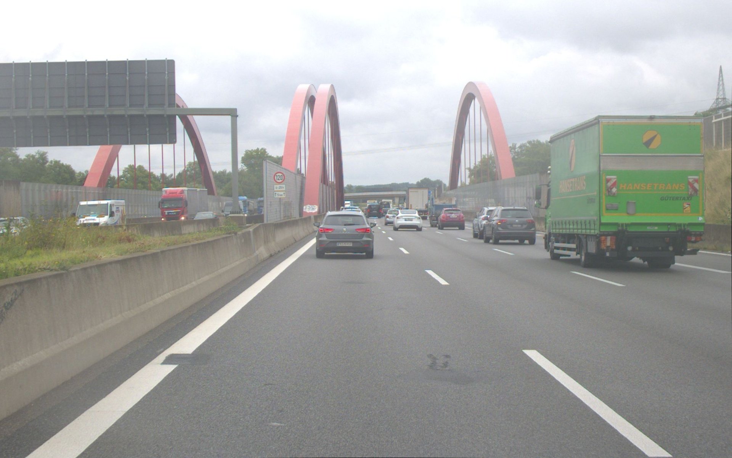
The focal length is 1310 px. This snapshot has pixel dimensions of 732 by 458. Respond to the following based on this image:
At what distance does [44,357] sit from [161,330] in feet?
17.4

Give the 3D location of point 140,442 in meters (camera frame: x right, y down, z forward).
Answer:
(-1.45, 1.40, 8.45)

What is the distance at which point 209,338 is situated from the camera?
15.1 meters

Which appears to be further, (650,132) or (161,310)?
(650,132)

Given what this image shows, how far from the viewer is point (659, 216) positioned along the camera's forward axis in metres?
30.5

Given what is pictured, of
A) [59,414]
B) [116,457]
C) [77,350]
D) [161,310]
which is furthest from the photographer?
[161,310]

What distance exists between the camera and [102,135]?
77473mm

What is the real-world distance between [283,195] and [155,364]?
6667 cm

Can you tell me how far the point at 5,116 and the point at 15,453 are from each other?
72.2 metres

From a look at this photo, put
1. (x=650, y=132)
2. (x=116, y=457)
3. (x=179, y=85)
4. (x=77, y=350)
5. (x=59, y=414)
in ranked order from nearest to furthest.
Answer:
1. (x=116, y=457)
2. (x=59, y=414)
3. (x=77, y=350)
4. (x=650, y=132)
5. (x=179, y=85)

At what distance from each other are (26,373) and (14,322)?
39cm

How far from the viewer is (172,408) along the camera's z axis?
9826 mm

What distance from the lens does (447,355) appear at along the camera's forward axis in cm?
1351

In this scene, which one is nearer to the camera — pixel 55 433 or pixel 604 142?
pixel 55 433

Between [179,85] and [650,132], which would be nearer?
[650,132]

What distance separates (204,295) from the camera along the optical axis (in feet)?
67.0

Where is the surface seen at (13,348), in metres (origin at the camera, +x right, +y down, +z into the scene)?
(-2.58, 0.91, 9.64)

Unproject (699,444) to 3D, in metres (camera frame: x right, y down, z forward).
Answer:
(2.22, 1.44, 8.64)

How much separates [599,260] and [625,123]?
4.42 m

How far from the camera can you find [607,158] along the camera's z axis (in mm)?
32027

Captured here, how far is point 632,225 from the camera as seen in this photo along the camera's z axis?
100.0ft

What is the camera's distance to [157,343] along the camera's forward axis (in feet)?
48.4

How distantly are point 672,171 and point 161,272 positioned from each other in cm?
1695
